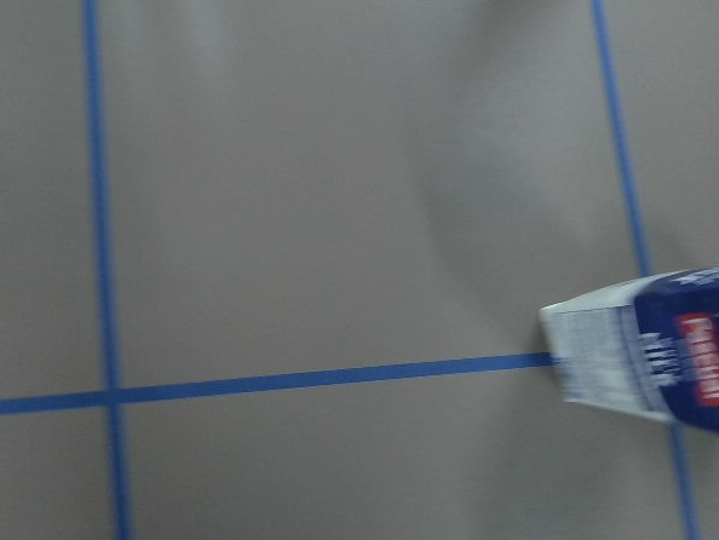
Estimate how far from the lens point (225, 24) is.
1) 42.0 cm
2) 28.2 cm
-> 1
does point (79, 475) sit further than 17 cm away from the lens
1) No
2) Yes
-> 2
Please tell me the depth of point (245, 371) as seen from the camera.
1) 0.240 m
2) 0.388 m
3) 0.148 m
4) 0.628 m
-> 2
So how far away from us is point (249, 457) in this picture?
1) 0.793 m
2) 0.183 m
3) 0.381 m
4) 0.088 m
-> 3
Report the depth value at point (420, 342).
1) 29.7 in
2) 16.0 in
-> 2
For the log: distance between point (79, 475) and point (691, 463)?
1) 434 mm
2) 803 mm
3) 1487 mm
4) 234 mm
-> 1
